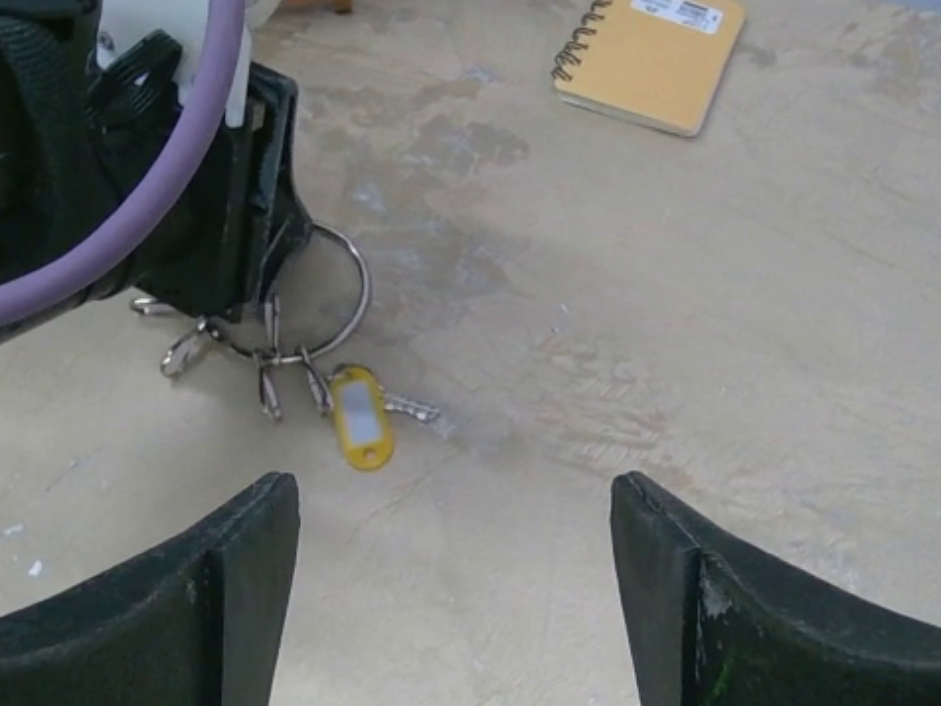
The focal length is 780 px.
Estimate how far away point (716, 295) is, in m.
0.374
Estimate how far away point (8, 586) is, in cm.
32.5
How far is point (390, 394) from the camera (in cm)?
35.7
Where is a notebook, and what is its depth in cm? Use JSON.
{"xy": [647, 54], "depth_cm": 42.7}
